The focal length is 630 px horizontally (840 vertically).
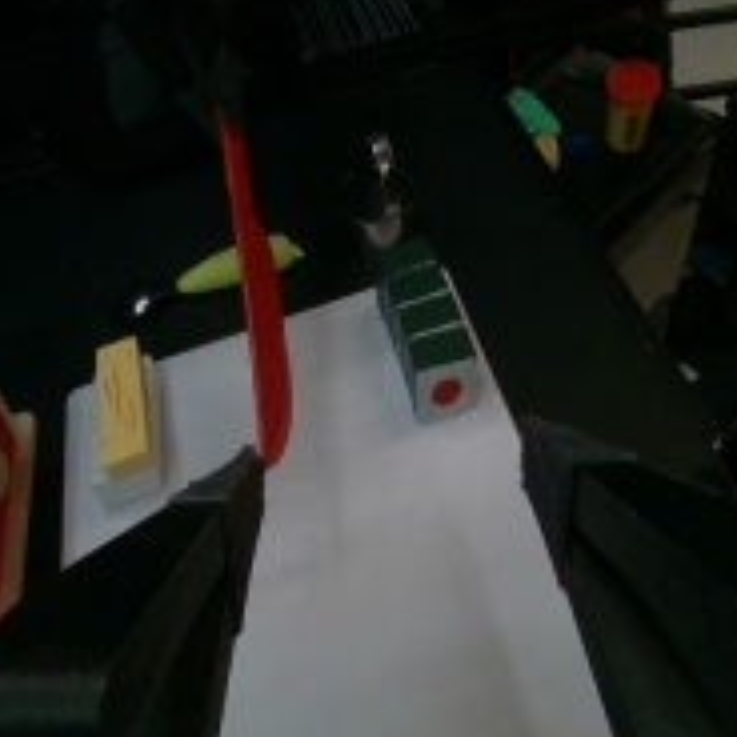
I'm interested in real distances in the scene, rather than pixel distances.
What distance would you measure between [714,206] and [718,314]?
224 millimetres

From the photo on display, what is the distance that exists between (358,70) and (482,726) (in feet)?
1.515

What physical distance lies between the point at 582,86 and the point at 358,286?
56.9 cm

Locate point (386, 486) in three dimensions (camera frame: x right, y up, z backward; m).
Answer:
(0.010, -0.051, -0.364)

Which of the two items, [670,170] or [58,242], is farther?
[670,170]

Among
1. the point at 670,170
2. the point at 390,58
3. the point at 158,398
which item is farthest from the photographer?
the point at 670,170

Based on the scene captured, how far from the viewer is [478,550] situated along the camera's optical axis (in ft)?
1.111

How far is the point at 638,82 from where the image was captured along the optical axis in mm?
749

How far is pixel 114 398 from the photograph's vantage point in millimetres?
369

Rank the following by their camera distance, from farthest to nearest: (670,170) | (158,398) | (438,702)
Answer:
(670,170) > (158,398) > (438,702)

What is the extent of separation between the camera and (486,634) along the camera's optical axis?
314mm

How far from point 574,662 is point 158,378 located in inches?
11.22

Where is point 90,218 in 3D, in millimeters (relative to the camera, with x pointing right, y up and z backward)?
(-229, 93, -519)

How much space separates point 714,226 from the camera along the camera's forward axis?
137.8 cm

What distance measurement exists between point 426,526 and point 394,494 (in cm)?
2.4

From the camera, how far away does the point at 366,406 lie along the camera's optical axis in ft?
1.293

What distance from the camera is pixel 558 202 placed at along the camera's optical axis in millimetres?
485

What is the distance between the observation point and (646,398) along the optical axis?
0.382 metres

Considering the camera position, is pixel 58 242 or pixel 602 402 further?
pixel 58 242

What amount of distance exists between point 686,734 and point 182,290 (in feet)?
1.339

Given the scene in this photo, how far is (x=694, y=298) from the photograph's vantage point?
4.267ft

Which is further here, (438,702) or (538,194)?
(538,194)

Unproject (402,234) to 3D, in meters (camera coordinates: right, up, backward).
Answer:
(0.025, 0.073, -0.454)
